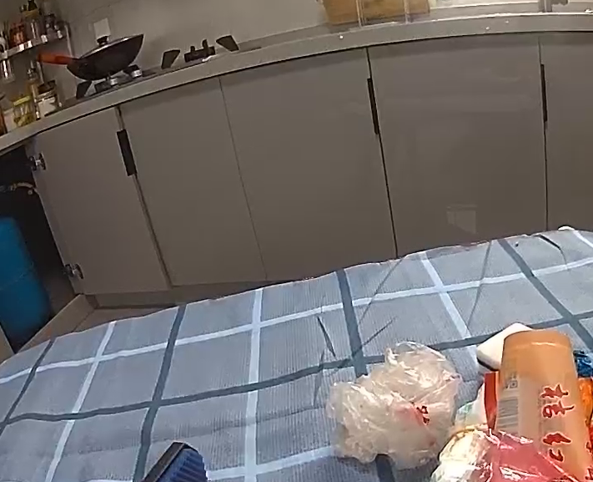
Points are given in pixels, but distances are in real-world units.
The straight-line distance between pixel 293,291 and pixel 369,248 is 0.88 metres.
The depth at pixel 332,355 is 0.48 metres.
Of pixel 369,248 and pixel 148,402, the lower depth value goes to pixel 148,402.
